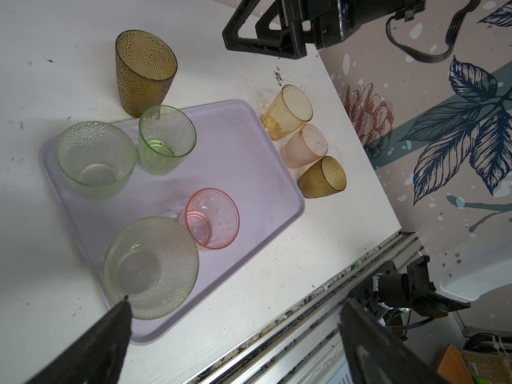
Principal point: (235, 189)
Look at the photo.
- Where in 3D space is the dark brown dimpled tumbler, relative to the camera? Use the camera axes x right, y down, z forward and give the answer in metres.
= (-0.136, -0.179, 0.327)
